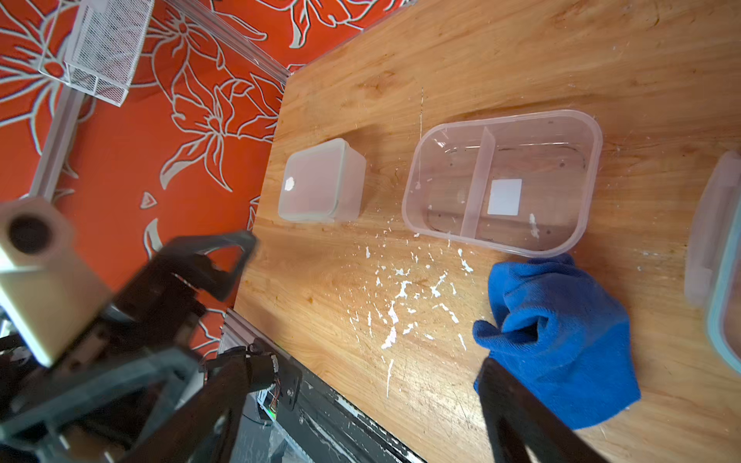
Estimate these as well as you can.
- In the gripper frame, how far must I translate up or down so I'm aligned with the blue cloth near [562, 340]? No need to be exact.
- The gripper's vertical error to the blue cloth near [562, 340], expressed in its own frame, is 7 centimetres down.
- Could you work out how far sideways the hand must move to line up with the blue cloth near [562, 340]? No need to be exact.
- Centering the tool tip on the blue cloth near [562, 340] calls for a sideways translation of 15 centimetres right.
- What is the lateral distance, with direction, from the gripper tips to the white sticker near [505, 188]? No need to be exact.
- Taken left-right from the claw, the white sticker near [505, 188] is located 18 centimetres right.
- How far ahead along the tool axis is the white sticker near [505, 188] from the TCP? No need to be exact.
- The fingertips would draw even with the white sticker near [505, 188] after a forward move of 26 centimetres.
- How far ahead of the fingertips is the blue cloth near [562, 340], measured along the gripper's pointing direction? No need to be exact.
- The approach depth from the fingertips to the blue cloth near [562, 340] is about 8 centimetres.
